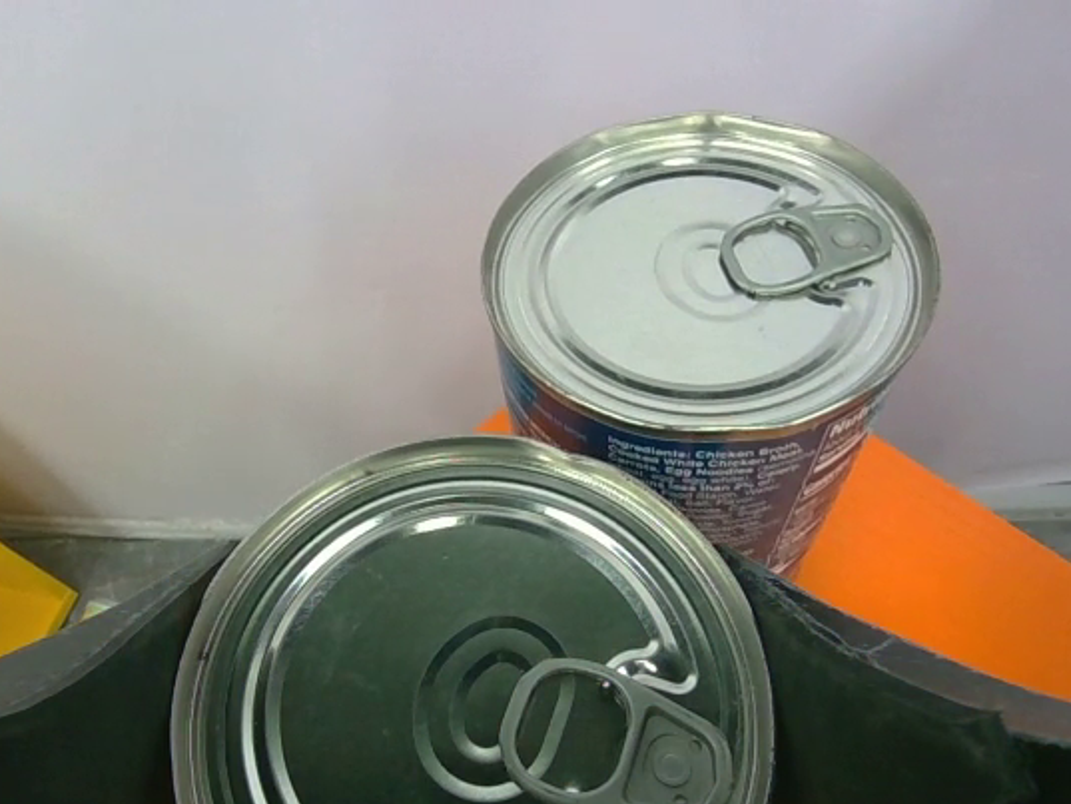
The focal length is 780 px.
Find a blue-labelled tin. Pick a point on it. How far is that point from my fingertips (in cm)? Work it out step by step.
Where the fingertips would meet: at (470, 569), depth ≈ 14.9 cm
Blue-labelled tin: at (713, 280), depth ≈ 15.3 cm
Ahead = object depth - fingertip depth = 15.3 - 14.9 = 0.4 cm
Right of the fingertips ≈ 4.8 cm
Down from the fingertips ≈ -5.6 cm
Straight-line distance = sqrt(ahead^2 + right^2 + down^2) = sqrt(0.4^2 + 4.8^2 + (-5.6)^2) = 7.4 cm
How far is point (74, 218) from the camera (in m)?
0.39
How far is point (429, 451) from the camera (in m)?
0.12
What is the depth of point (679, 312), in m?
0.15
